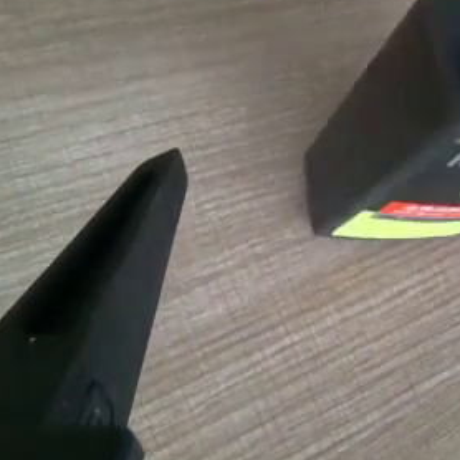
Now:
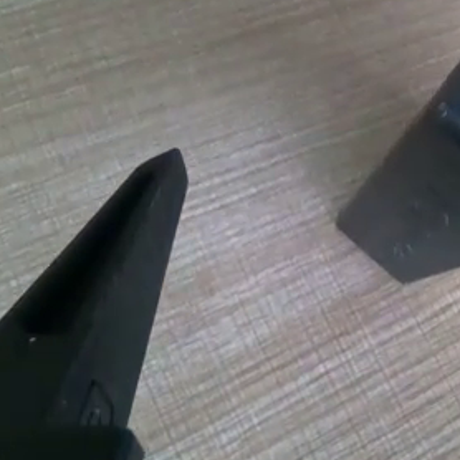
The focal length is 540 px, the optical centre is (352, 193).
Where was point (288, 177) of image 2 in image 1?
[266, 157]
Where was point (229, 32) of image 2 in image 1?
[218, 6]
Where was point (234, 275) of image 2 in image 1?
[209, 247]
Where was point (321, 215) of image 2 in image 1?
[297, 196]
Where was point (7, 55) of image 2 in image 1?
out of view
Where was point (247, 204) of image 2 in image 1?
[226, 179]
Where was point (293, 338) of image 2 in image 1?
[263, 311]
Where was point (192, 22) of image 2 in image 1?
out of view
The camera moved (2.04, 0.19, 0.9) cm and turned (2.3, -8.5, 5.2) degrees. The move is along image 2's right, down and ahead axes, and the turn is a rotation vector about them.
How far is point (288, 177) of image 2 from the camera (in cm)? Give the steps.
In image 1: (266, 157)
Lens distortion: small
With the camera's turn undone = (266, 157) rotated by (-2.3, 8.5, -5.2) degrees = (345, 183)
Parallax in x = 345 − 288 = 57 px
Pixels from centre = 345 − 352 = -7 px
Depth = (focal length × move right − pixels from centre × move ahead) / parallax = (540 × 2.04 − (-7) × 0.9) / 57 = (1101.6 − (-6.3)) / 57 = 1107.9 / 57 = 19.4 cm
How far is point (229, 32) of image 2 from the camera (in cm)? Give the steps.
In image 1: (218, 6)
Lens distortion: small
With the camera's turn undone = (218, 6) rotated by (-2.3, 8.5, -5.2) degrees = (287, 43)
Parallax in x = 287 − 229 = 58 px
Pixels from centre = 287 − 352 = -65 px
Depth = (focal length × move right − pixels from centre × move ahead) / parallax = (540 × 2.04 − (-65) × 0.9) / 58 = (1101.6 − (-58.5)) / 58 = 1160.1 / 58 = 20.0 cm
